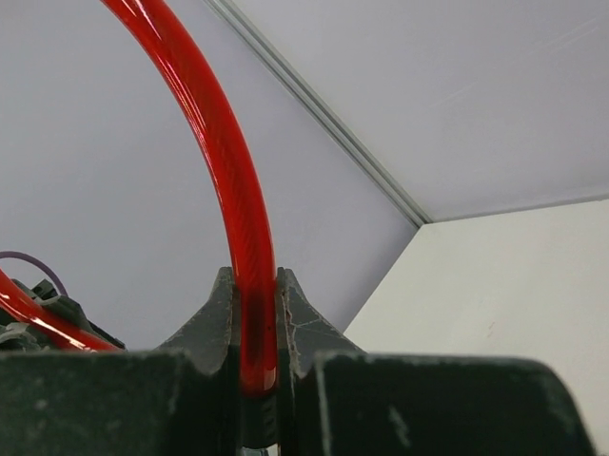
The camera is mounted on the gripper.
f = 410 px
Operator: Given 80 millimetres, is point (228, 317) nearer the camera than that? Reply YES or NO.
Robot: NO
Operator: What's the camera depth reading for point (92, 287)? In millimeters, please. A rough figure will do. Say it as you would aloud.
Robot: seven hundred seven millimetres
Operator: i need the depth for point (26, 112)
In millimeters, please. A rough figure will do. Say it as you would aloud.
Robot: six hundred eighty-two millimetres
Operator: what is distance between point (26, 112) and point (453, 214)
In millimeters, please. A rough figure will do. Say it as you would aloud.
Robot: eight hundred sixty-five millimetres
